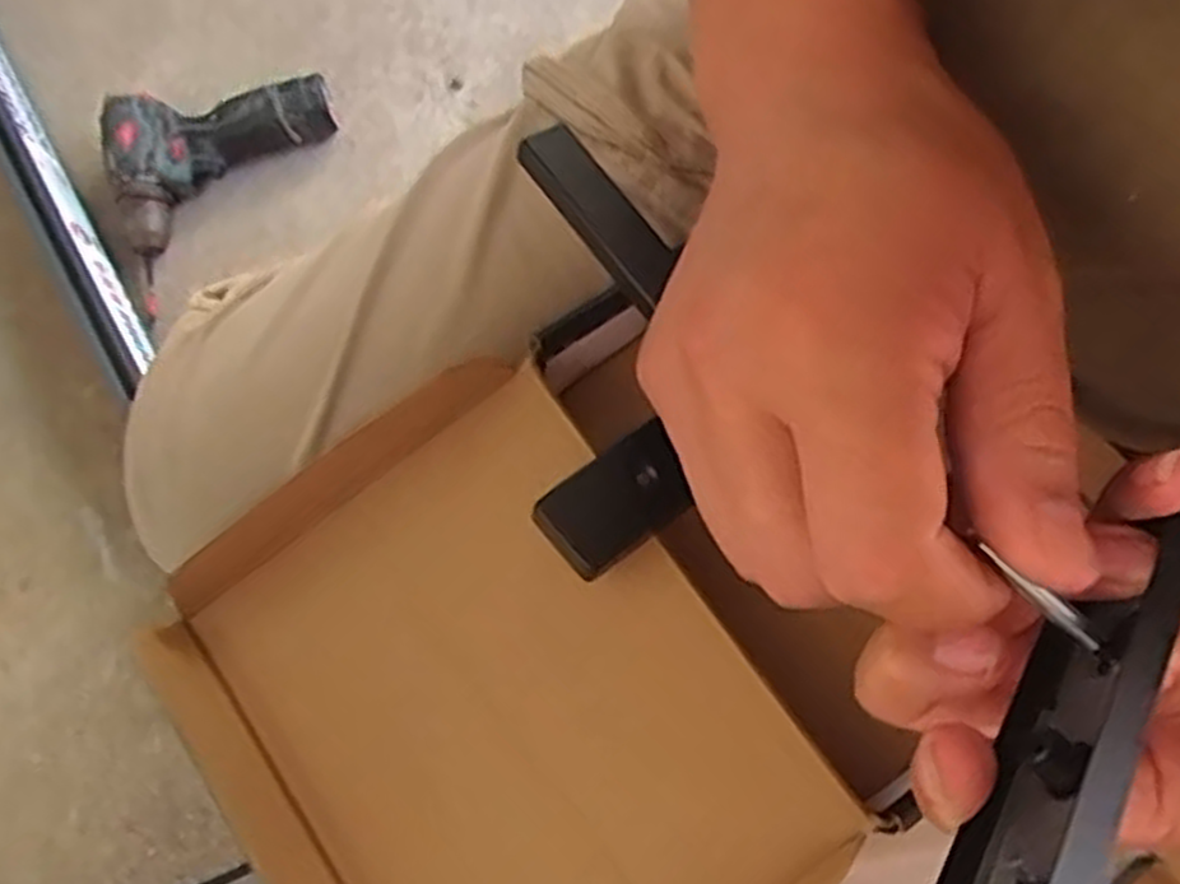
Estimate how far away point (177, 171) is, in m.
0.88
